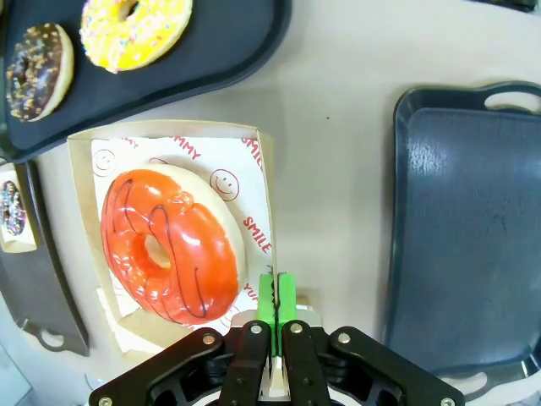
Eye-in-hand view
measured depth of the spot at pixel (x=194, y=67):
0.291 meters
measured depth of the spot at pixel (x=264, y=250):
0.158 meters
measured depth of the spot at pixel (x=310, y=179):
0.307 meters
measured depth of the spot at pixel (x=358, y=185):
0.299 meters
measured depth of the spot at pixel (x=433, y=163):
0.271 meters
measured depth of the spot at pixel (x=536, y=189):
0.251 meters
